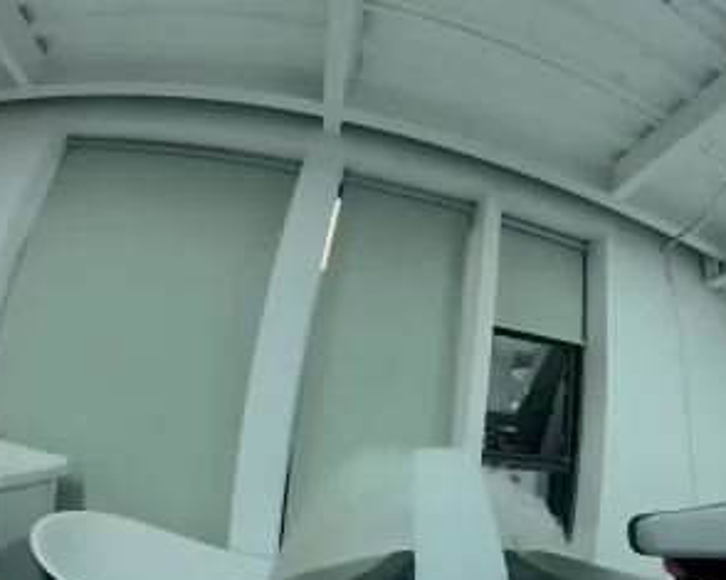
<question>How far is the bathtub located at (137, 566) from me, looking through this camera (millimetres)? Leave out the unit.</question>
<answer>1168</answer>
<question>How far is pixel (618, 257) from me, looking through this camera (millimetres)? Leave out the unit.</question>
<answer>2016</answer>
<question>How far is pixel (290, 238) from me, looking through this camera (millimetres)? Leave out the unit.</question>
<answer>1858</answer>
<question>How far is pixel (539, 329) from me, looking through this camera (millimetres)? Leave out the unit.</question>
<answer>1990</answer>
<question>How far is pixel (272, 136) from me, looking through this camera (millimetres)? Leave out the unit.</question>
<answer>1991</answer>
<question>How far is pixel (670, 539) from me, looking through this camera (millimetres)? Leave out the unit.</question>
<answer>128</answer>
